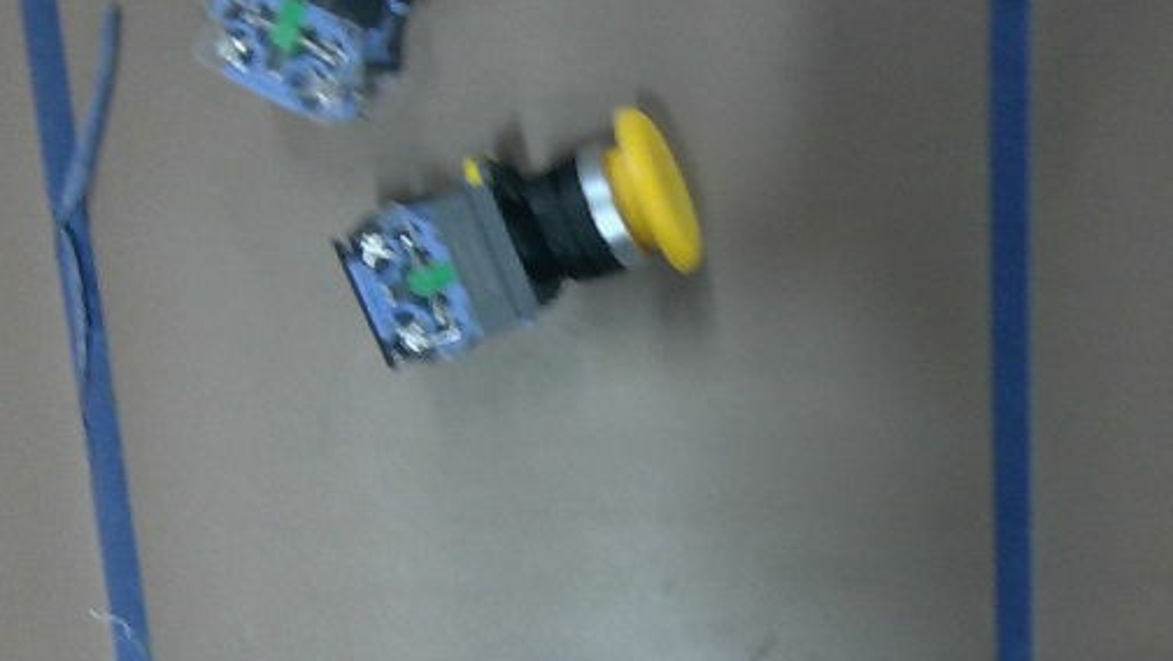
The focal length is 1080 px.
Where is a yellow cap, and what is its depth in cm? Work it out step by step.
Position in the image: (645, 180)
Opposite edges: (617, 110), (682, 272)
Apparent size = √((682 − 617)² + (272 − 110)²) = 175 px
Actual size ≈ 4.1 cm
Depth = focal length × actual size ÷ apparent size = 1080 × 4.1 ÷ 175 = 25.3 cm
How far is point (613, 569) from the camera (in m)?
0.29
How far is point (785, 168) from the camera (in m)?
0.27
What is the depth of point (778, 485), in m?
0.29
